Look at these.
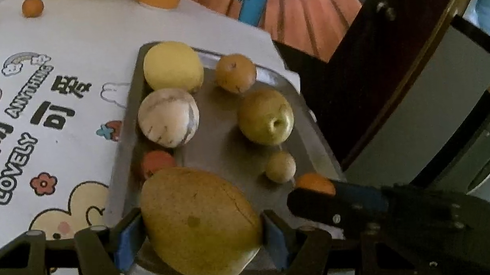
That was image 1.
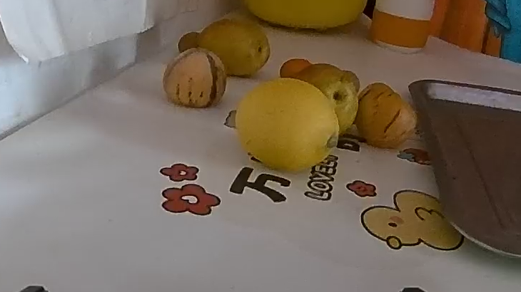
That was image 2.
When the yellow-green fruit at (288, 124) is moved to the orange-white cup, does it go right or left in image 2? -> Right
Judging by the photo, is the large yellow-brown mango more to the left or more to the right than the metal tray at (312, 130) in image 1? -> Left
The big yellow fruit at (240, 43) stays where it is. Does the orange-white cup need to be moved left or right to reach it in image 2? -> Left
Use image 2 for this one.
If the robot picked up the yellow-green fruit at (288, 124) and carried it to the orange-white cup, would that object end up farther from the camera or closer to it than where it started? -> Farther
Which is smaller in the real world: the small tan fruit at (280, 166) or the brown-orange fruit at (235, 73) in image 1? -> The small tan fruit
